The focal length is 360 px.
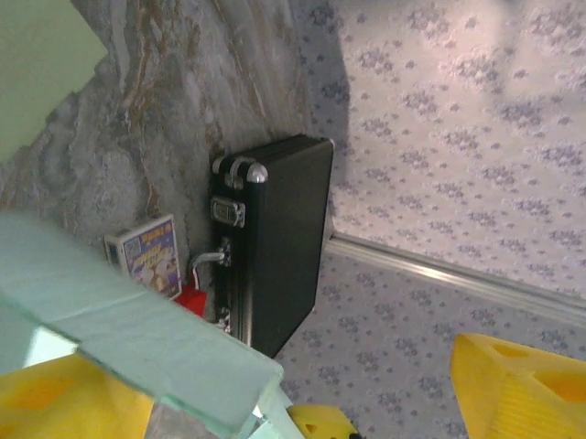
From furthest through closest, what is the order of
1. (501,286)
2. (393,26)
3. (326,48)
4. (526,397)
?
(501,286)
(326,48)
(393,26)
(526,397)

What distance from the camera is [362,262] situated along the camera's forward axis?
2.895 ft

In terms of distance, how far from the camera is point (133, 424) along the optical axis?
81mm

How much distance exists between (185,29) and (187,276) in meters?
0.243

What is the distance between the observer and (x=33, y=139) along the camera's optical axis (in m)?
0.219

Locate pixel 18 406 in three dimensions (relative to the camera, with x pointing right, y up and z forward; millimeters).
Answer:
(-49, -33, 62)

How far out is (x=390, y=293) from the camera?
821 millimetres

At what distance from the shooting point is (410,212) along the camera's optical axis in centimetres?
72.0

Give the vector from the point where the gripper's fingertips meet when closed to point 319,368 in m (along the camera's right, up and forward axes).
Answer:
(0.044, -0.276, 0.659)

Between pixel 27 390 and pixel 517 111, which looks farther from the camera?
pixel 517 111

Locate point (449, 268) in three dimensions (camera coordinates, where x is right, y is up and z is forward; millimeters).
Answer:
(341, -109, 805)

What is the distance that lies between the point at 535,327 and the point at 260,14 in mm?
760

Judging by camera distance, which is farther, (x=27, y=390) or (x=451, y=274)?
(x=451, y=274)

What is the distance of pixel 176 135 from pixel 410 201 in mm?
492

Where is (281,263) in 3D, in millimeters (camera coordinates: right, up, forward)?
(-20, -55, 455)

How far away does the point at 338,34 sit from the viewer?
0.475 metres

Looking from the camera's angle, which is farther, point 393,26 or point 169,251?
point 393,26

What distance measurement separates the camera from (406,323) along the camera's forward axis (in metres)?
0.774

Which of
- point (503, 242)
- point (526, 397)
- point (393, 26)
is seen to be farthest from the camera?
point (503, 242)

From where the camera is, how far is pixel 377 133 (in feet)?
1.923

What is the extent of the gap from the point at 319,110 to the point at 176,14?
0.334m

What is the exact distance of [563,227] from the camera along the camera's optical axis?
58.2 centimetres

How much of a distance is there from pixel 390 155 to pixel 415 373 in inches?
17.13

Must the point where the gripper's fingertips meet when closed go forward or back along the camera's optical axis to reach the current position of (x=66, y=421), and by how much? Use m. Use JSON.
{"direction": "back", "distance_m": 0.033}

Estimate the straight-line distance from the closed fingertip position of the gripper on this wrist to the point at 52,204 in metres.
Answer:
0.228

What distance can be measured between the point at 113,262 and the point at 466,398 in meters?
0.279

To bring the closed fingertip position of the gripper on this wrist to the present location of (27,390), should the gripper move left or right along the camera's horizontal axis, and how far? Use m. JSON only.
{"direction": "left", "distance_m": 0.054}
